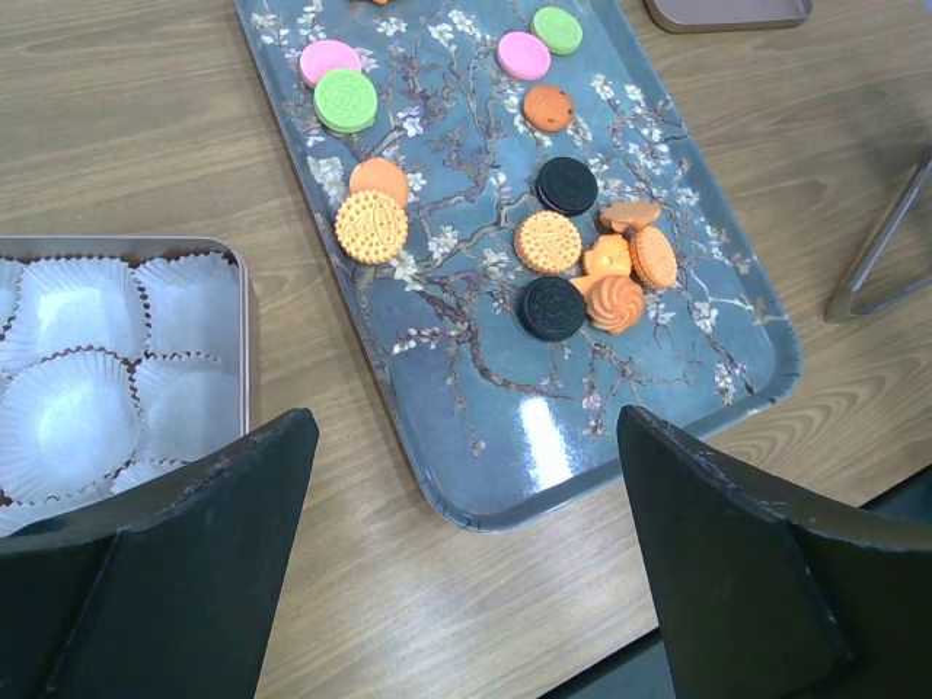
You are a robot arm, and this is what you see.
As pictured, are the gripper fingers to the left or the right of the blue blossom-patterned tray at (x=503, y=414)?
left

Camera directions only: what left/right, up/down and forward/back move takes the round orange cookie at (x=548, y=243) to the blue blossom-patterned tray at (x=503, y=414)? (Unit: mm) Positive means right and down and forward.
[-33, +117, -27]

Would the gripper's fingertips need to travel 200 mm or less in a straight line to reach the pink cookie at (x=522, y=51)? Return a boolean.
False

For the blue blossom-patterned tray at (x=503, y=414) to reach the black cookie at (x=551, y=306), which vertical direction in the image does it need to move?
up

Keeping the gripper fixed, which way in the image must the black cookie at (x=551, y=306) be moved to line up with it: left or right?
left

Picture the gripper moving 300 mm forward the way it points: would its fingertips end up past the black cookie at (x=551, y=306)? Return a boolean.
True

